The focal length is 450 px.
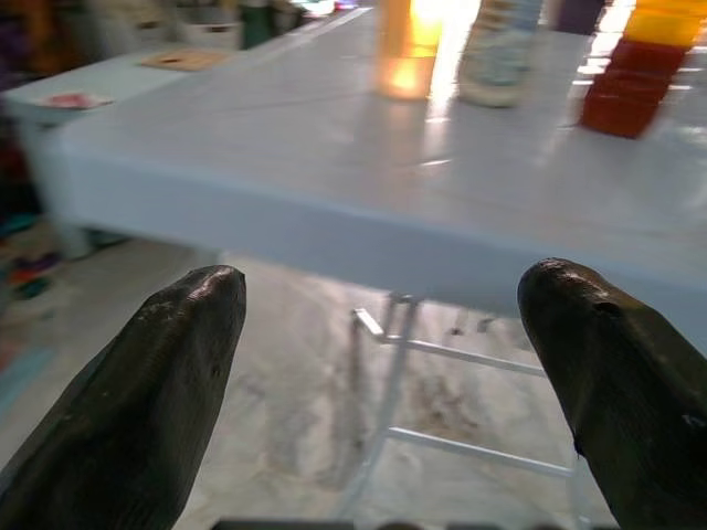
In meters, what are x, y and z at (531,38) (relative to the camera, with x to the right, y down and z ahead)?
(0.124, -0.159, 0.314)

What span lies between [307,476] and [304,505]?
54mm

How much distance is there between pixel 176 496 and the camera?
0.225 ft

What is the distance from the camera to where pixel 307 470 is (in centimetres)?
88.4

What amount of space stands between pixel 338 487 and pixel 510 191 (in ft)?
2.630

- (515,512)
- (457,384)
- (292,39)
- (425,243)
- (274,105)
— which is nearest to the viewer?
(425,243)

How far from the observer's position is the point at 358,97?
326 mm

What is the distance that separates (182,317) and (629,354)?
69mm

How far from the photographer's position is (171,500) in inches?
2.64

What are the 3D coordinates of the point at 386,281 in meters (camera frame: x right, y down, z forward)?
(0.013, 0.008, 0.201)

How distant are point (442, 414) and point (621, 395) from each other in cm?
102.9

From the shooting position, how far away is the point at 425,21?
0.302 m

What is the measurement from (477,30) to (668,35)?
12.1 cm

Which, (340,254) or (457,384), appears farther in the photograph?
(457,384)

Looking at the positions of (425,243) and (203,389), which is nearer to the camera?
(203,389)

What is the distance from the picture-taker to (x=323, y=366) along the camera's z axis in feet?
3.550

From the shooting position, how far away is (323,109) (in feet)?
0.974

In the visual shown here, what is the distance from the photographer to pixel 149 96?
28.2 cm

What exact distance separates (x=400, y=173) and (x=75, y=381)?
18.9 centimetres

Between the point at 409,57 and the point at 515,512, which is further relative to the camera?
the point at 515,512

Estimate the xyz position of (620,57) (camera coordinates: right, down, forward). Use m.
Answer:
(0.182, -0.141, 0.306)

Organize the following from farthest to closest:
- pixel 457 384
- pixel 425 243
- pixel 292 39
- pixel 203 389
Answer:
pixel 457 384, pixel 292 39, pixel 425 243, pixel 203 389

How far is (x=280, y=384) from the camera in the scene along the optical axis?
102.7 cm
